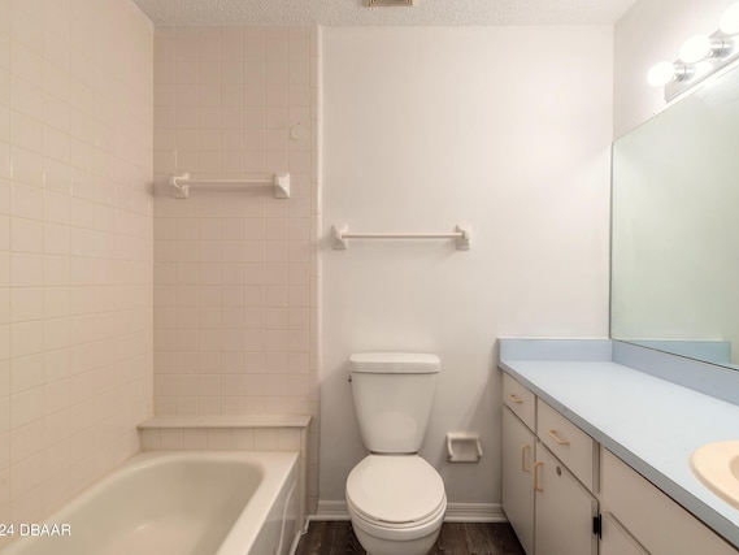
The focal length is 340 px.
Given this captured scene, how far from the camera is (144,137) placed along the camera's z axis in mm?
1650

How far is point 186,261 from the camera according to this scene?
1.70 meters

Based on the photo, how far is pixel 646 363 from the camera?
1406 millimetres

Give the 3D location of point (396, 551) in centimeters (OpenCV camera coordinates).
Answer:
(9, 90, 113)

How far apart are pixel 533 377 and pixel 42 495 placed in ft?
5.76

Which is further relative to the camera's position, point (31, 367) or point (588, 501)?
point (31, 367)

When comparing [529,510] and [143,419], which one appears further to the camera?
[143,419]

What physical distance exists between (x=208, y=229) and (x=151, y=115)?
23.8 inches

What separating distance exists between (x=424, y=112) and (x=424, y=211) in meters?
0.49

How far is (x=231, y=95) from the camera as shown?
1.70 m

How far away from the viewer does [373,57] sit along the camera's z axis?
1.71 m

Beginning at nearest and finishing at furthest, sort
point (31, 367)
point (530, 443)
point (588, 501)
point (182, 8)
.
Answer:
point (588, 501) < point (31, 367) < point (530, 443) < point (182, 8)

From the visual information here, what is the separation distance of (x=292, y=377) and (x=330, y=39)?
167 cm

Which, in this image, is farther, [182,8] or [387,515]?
[182,8]

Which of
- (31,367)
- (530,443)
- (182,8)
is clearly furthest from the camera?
(182,8)

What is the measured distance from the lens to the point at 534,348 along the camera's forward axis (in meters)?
1.65

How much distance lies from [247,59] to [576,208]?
177cm

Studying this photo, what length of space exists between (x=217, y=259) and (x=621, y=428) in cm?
169

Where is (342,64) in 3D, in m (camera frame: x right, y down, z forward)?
(-0.13, -1.05, 1.71)

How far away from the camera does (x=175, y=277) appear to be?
67.1 inches

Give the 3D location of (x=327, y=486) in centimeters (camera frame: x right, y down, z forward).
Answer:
(-20, 104, 172)

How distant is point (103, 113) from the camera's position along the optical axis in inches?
55.4

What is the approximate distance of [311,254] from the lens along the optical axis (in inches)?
66.8
